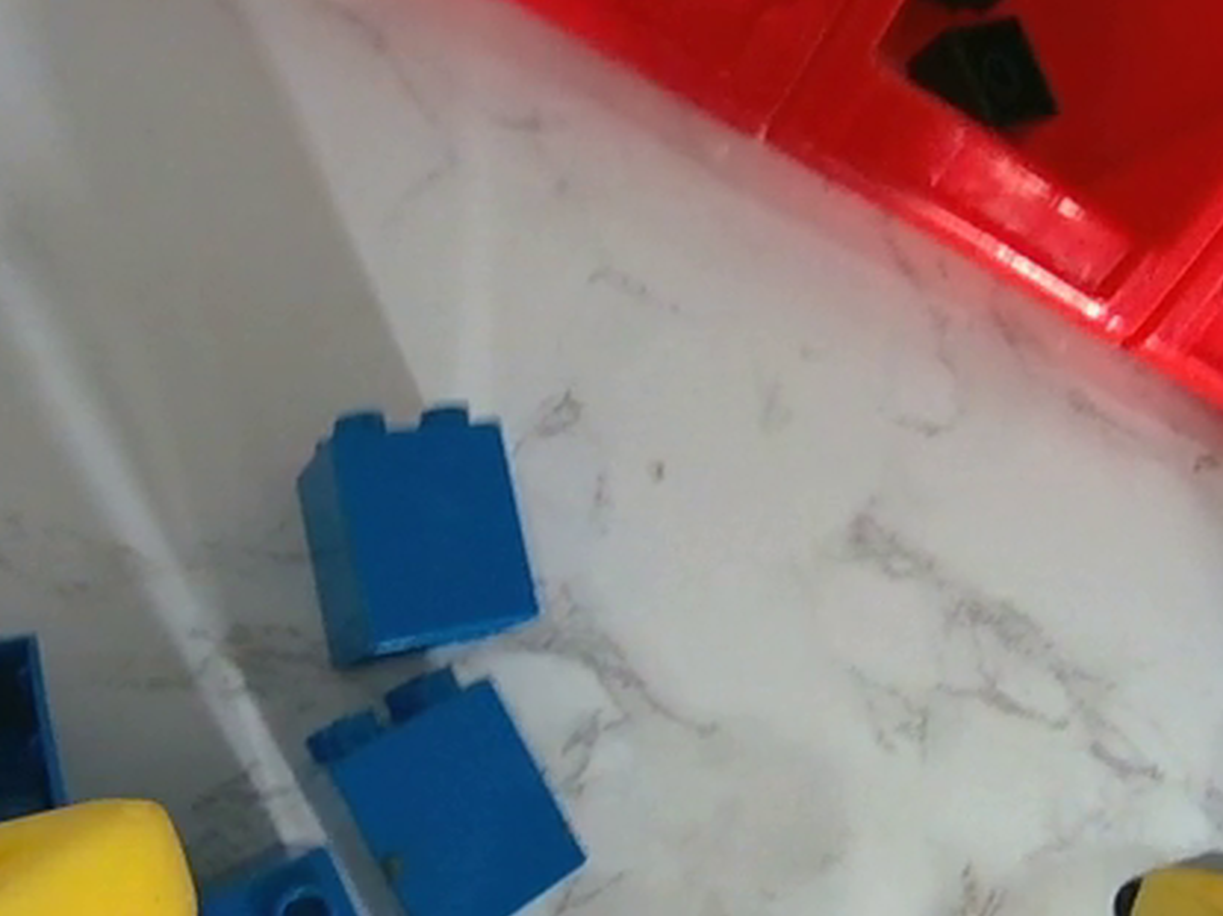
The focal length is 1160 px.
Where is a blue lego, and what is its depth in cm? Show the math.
Location: (422, 528)
Edges: (390, 421), (438, 646)
Apparent span = √((438 − 390)² + (646 − 421)²) = 230 px
Real span ≈ 4.1 cm
Distance from the camera = focal length × real span ÷ apparent span = 1160 × 4.1 ÷ 230 = 20.7 cm
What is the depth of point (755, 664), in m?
0.27
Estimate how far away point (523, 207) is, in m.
0.26
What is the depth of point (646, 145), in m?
0.29
